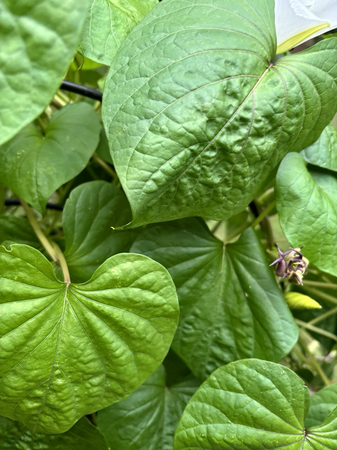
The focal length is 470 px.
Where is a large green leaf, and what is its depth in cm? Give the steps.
Location: (220, 295)
Edge pixels: (166, 224), (275, 360)
Size in the image = √((275 - 166)² + (360 - 224)²) = 174 px
Physical size ≈ 12.6 cm
Distance from the camera = focal length · physical size / size in the image = 470 · 12.6 / 174 = 34.0 cm
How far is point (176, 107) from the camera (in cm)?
25.2
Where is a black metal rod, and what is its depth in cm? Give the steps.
Location: (18, 203)
Edge pixels: (4, 201), (62, 207)
Size in the image = √((62 - 4)² + (207 - 201)²) = 58 px
Physical size ≈ 4.7 cm
Distance from the camera = focal length · physical size / size in the image = 470 · 4.7 / 58 = 38.1 cm
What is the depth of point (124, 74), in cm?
26.2
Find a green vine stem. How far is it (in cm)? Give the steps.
Location: (45, 241)
Edge pixels: (19, 199), (69, 282)
Size in the image = √((69 - 19)² + (282 - 199)²) = 97 px
Physical size ≈ 6.9 cm
Distance from the camera = focal length · physical size / size in the image = 470 · 6.9 / 97 = 33.4 cm
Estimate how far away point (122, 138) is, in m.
0.25
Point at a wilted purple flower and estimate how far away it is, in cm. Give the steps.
Location: (291, 265)
Edge pixels: (277, 245), (302, 284)
Size in the image = √((302 - 277)² + (284 - 245)²) = 46 px
Physical size ≈ 3.1 cm
Distance from the camera = focal length · physical size / size in the image = 470 · 3.1 / 46 = 31.7 cm
